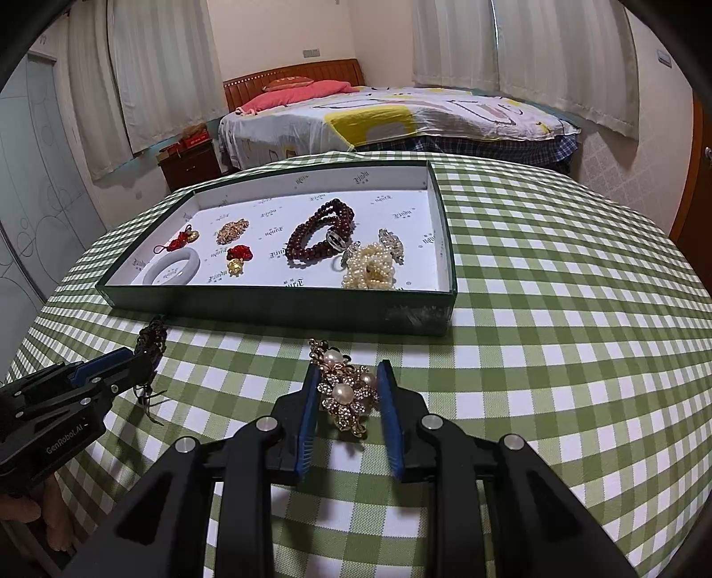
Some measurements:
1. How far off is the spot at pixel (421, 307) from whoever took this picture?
13.3 centimetres
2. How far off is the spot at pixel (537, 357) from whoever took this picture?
12.9 centimetres
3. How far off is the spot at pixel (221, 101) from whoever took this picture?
166.1 centimetres
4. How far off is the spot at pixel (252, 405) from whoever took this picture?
13.6 centimetres
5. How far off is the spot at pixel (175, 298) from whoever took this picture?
17.2 centimetres
